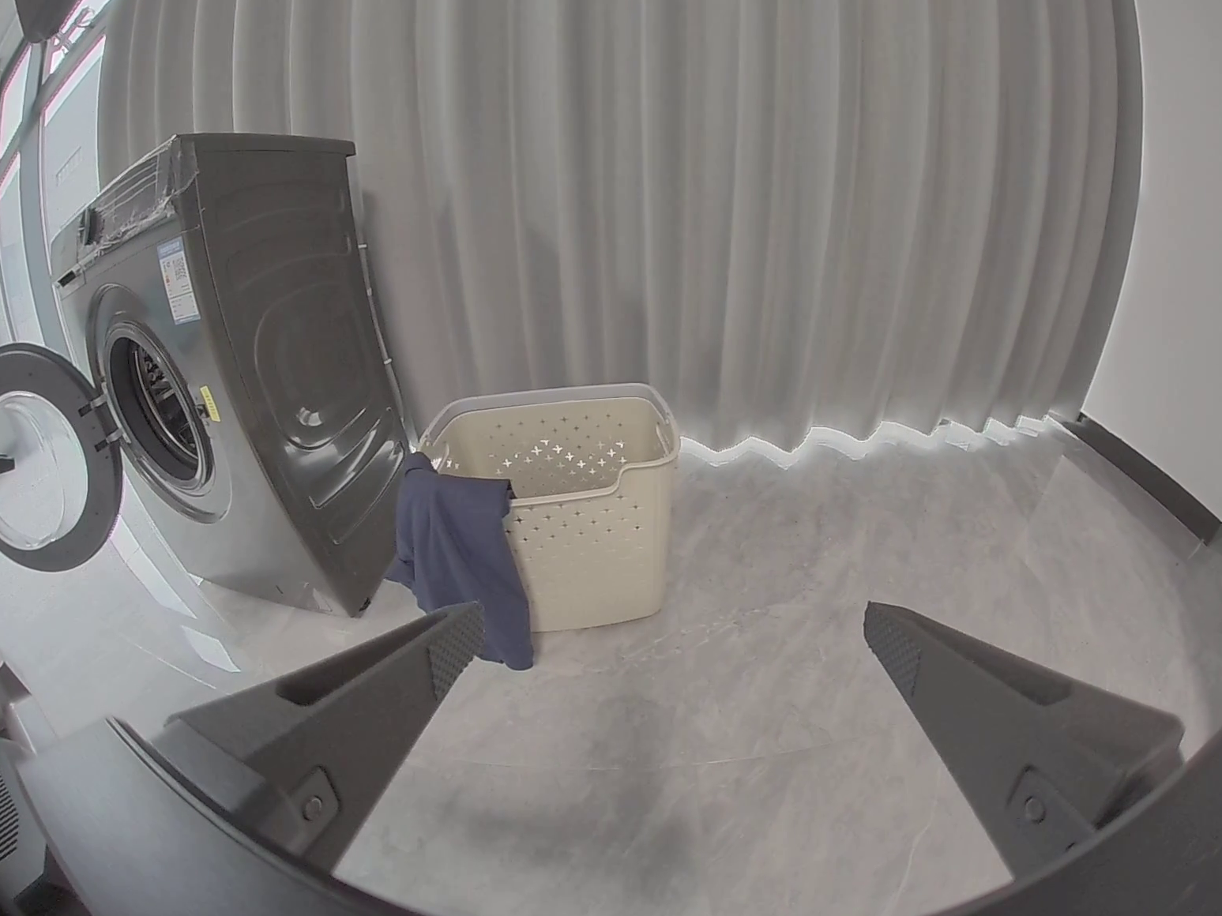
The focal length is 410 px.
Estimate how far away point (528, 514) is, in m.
0.517
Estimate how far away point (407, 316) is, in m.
0.902
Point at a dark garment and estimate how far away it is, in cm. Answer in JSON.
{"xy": [449, 522], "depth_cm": 45.6}
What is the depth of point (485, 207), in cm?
82.8
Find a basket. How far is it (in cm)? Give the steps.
Position in the image: (586, 459)
Edge pixels: (544, 390), (567, 629)
Apparent size = √((567 − 544)² + (629 − 390)²) = 240 px
Real size ≈ 41.8 cm
Distance = focal length × real size / apparent size = 410 × 41.8 / 240 = 71.4 cm
